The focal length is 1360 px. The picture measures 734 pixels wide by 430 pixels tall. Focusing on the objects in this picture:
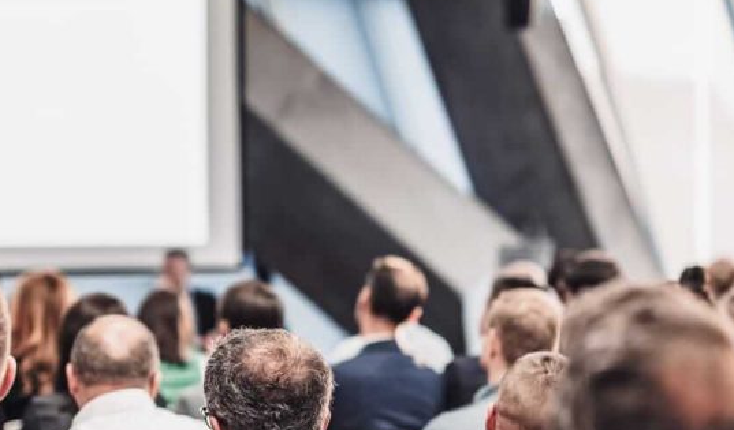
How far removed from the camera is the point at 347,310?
11042 mm

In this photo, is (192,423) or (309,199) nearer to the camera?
(192,423)

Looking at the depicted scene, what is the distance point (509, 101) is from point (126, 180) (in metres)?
3.89

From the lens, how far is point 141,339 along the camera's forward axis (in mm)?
3561

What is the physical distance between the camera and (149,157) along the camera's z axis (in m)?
8.21

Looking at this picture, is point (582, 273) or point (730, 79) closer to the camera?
point (582, 273)

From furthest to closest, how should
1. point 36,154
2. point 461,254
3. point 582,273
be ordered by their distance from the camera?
1. point 461,254
2. point 36,154
3. point 582,273

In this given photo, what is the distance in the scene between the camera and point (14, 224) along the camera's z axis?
306 inches

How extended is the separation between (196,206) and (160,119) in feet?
1.94

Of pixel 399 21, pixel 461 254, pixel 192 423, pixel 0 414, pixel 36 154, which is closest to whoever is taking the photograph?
pixel 192 423

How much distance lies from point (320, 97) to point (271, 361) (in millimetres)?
7934

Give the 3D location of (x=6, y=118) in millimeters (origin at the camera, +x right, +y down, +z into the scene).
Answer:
(-2051, -552, 7722)

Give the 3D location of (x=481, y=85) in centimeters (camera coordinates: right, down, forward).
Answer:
(92, -104, 1108)

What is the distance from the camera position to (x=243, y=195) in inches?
339

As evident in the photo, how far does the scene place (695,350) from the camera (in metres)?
1.01

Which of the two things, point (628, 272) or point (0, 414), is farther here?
point (628, 272)

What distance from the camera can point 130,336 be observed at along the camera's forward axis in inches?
140

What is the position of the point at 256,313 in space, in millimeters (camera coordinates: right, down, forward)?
(-419, 372, 5139)

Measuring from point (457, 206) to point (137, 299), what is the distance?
2652 mm

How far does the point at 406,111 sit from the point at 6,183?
5398 mm

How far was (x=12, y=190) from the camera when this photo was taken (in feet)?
25.4

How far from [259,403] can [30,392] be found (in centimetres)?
254

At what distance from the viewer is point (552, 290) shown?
641 centimetres
